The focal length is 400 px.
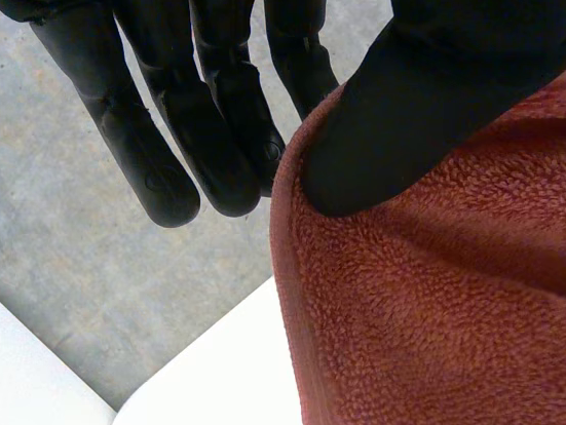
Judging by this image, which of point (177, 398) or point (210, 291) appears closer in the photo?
point (177, 398)

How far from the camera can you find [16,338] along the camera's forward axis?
554 mm

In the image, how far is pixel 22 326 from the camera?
1.902ft

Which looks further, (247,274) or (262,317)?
(247,274)

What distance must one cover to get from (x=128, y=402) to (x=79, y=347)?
4.55 inches

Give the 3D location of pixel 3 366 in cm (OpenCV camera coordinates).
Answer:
(-35.4, 19.6, 49.9)

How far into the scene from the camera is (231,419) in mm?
386

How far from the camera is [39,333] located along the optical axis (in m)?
0.604

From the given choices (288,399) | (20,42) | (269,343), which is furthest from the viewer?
(20,42)

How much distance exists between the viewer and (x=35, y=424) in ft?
1.562

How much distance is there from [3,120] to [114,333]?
35.2 centimetres

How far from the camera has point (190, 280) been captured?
633mm

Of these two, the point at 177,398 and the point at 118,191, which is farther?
the point at 118,191

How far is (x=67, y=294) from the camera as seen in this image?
0.607 metres

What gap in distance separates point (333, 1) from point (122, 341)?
2.037 ft

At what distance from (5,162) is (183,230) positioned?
0.269m

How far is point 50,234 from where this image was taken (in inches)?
23.37

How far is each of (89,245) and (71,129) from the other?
17.3 centimetres

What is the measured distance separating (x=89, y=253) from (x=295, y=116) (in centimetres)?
37.7

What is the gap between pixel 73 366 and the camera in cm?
61.5

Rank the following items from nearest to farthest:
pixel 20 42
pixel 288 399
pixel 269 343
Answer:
pixel 288 399
pixel 269 343
pixel 20 42

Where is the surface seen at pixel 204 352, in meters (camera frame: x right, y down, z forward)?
(-0.112, 0.201, 0.571)

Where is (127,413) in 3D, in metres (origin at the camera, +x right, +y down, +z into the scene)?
(-0.227, 0.295, 0.579)
